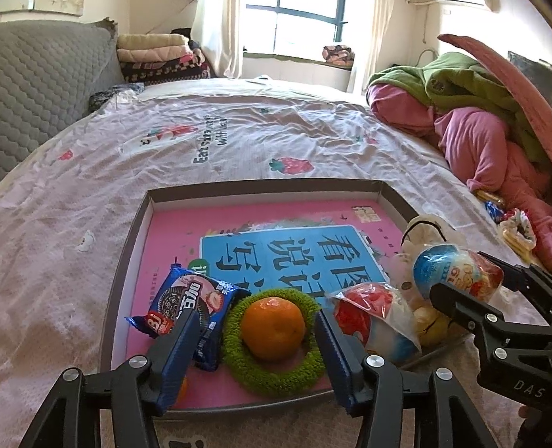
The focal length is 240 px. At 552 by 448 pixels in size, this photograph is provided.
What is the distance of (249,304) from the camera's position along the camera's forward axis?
0.519 feet

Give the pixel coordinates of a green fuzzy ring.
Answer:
(275,374)

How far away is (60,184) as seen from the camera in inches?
10.93

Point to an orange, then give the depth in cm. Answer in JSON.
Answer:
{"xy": [273, 329], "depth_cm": 13.3}

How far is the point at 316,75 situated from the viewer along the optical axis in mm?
2473

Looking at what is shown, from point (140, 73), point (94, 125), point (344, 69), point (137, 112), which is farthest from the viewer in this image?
point (344, 69)

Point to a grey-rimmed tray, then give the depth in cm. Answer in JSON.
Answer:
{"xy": [125, 279], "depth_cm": 16.4}

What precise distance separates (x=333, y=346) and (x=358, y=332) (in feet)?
0.177

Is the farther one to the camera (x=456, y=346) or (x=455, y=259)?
(x=456, y=346)

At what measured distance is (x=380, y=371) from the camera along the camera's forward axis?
6.5 centimetres

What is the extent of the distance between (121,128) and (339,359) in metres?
0.621

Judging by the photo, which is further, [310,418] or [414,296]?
[414,296]

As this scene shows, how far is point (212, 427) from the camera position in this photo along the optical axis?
10.5cm

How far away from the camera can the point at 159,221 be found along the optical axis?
9.74 inches

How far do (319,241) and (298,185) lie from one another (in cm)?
8.2

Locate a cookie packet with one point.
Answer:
(193, 302)

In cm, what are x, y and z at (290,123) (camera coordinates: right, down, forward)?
(3.8, -24.4, 55.7)

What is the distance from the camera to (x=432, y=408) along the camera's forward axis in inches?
1.84

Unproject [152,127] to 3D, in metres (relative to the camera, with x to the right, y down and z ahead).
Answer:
(-0.274, -0.227, 0.475)

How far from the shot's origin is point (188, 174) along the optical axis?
0.337 meters

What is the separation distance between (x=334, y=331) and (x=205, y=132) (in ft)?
1.527
